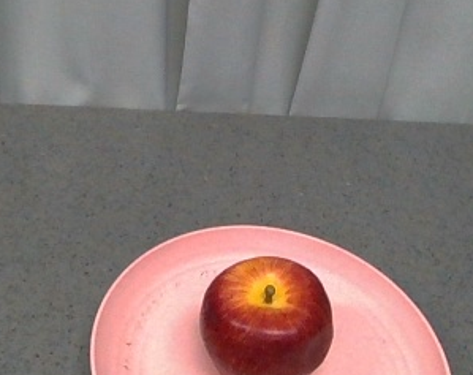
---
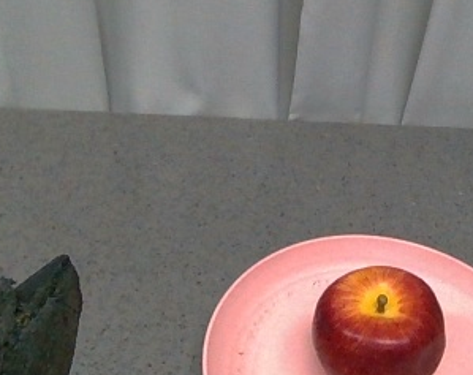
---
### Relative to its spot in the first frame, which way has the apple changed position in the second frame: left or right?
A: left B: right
B: right

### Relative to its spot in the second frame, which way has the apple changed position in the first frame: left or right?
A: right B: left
B: left

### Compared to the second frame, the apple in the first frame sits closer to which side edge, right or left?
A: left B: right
A: left

